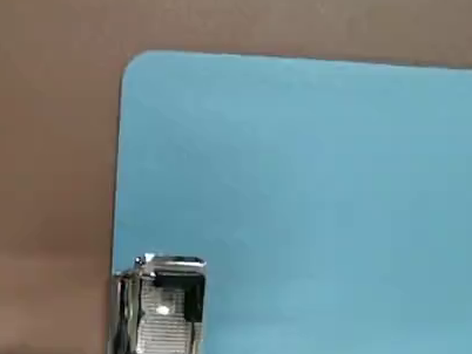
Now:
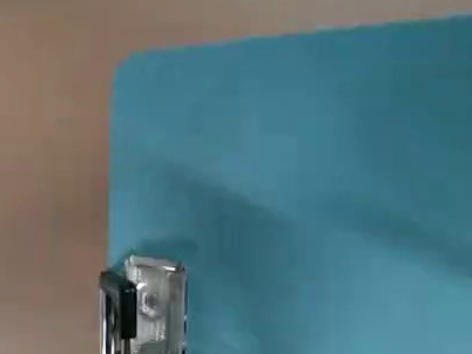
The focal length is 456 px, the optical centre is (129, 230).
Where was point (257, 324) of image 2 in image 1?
out of view
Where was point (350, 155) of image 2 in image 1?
out of view
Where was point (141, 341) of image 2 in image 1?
moved
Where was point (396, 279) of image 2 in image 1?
out of view
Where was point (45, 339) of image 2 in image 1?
out of view
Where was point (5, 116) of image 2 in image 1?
out of view
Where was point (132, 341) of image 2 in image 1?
moved
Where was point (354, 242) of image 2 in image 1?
out of view
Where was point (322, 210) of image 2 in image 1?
out of view
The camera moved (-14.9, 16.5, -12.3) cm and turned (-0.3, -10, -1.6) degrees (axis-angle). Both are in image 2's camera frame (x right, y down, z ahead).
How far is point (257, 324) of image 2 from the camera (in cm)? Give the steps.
Match in image 1: out of view, so can't triangulate
Depth ≈ 18.4 cm
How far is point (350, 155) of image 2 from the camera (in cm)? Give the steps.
Match in image 1: out of view, so can't triangulate
Depth ≈ 17.8 cm
